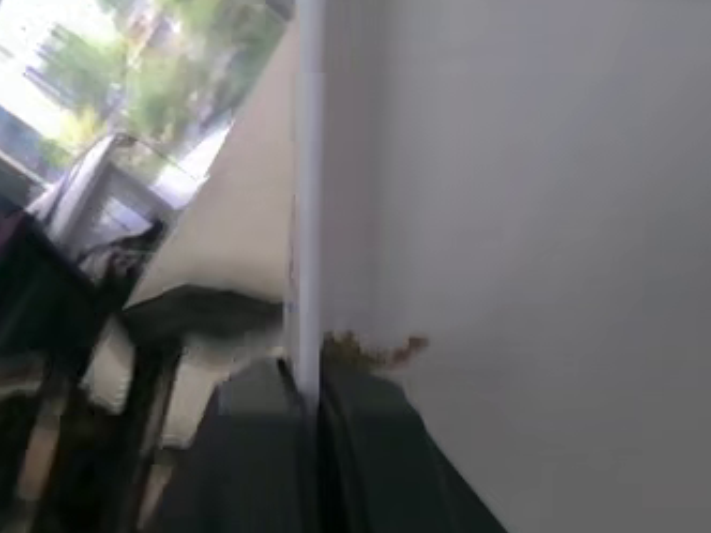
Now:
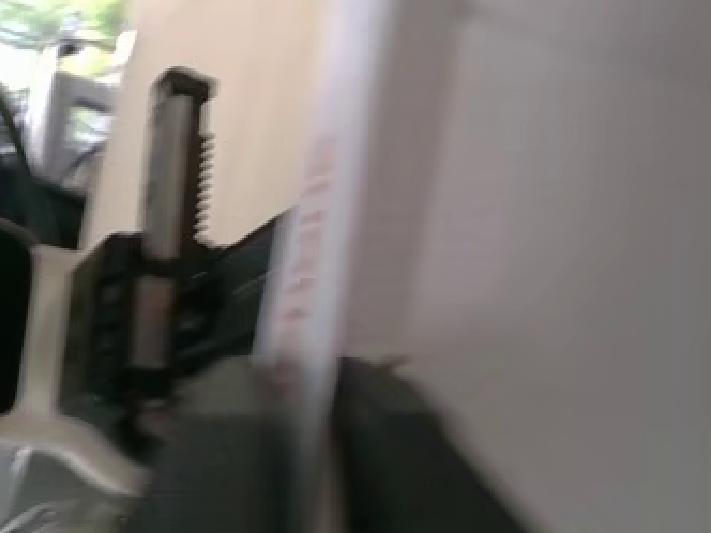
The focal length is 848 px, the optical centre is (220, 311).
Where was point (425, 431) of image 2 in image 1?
on the gripper
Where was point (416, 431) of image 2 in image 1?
on the gripper
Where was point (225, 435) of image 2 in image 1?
on the gripper
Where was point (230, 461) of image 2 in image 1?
on the gripper
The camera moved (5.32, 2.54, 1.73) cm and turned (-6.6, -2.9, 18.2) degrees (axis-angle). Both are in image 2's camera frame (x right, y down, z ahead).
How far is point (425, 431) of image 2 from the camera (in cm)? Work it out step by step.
Same point in image 1: it moves with the camera, so can't triangulate
Estimated depth ≈ 7.6 cm
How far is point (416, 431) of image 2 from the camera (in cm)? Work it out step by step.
Same point in image 1: it moves with the camera, so can't triangulate
Estimated depth ≈ 7.6 cm
